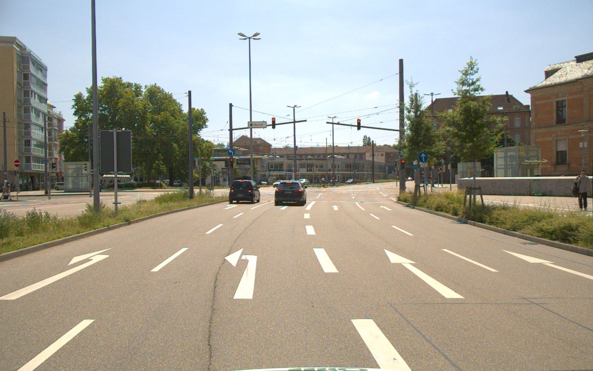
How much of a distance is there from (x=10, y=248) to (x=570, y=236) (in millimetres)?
12976

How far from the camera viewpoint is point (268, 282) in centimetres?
770

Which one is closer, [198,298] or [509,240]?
[198,298]

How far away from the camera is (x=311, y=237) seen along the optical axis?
13.7m

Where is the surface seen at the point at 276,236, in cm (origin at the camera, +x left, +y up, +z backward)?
(69, -144, -1386)

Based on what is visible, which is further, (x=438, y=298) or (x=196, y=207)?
(x=196, y=207)

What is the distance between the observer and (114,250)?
11010 mm

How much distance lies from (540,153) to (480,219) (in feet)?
145

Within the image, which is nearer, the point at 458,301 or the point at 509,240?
the point at 458,301

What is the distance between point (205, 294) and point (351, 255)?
14.8 ft

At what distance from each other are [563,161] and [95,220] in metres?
53.3

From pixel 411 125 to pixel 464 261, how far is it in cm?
2268

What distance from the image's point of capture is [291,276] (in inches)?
324

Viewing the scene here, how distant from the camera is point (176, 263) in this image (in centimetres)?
932

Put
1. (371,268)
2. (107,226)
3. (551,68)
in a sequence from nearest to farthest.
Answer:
(371,268), (107,226), (551,68)

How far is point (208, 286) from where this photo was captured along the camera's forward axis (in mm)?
7405

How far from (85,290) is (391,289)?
438 centimetres

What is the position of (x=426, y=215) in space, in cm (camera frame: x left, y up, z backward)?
(-569, -141, -2267)

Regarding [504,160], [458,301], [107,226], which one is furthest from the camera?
[504,160]

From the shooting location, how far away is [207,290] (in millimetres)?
7093

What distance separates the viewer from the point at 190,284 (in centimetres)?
749

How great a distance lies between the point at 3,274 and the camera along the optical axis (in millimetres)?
8209

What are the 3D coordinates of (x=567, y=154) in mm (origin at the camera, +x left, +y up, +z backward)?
(-28809, 2885, -53921)
